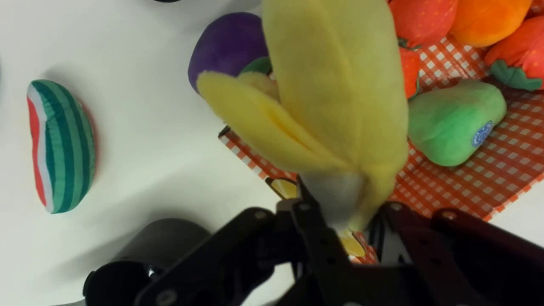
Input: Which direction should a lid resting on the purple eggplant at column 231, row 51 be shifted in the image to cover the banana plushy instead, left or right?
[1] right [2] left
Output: 1
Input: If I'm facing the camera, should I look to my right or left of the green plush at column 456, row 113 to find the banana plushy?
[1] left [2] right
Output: 2
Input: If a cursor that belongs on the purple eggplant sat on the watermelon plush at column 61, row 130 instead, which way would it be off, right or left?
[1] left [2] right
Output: 1
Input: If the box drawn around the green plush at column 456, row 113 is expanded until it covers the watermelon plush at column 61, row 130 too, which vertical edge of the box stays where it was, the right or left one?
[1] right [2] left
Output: 1
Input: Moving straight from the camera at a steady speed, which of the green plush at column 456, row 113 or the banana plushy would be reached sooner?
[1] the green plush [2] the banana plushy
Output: 2
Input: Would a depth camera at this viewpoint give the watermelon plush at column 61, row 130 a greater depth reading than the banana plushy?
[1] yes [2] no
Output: 1
